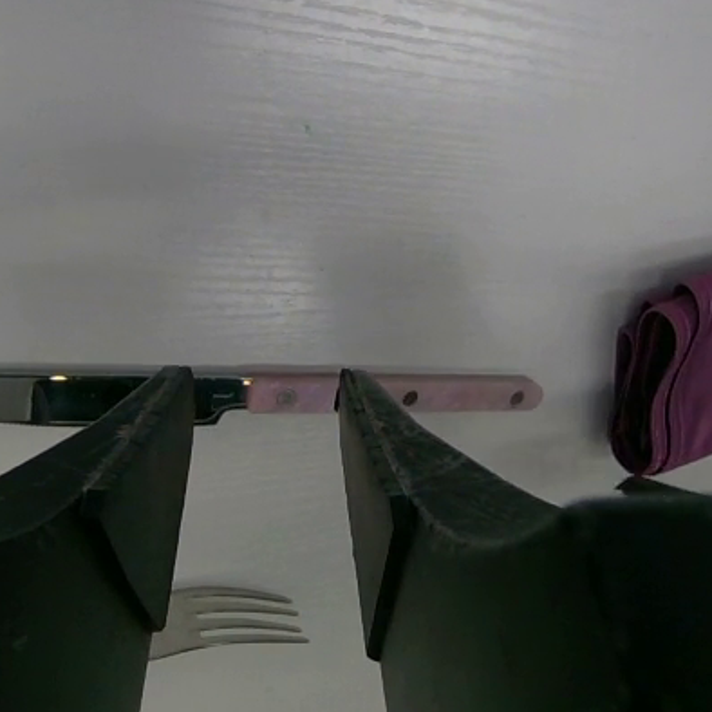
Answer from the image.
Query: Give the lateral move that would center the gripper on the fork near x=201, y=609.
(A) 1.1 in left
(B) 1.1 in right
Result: (A)
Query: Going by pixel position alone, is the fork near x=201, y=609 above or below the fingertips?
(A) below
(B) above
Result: (A)
